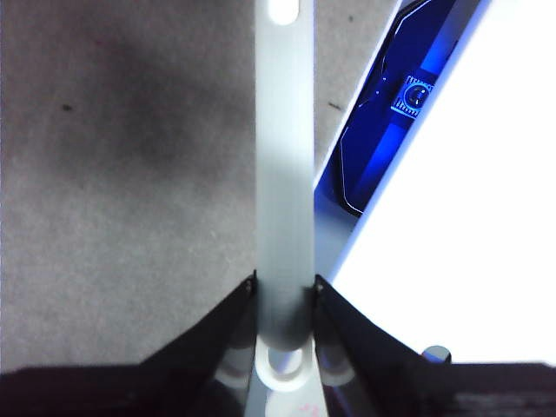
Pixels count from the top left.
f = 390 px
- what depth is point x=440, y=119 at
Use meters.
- Looks like 0.228 m.
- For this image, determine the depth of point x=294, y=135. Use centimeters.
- About 11.3 cm.
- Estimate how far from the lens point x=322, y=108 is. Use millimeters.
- It's about 231 mm away.
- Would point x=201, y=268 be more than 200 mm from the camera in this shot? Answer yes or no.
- yes
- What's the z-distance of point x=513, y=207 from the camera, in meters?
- 0.235 m from the camera.
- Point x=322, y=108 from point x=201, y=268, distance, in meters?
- I'd say 0.127 m.
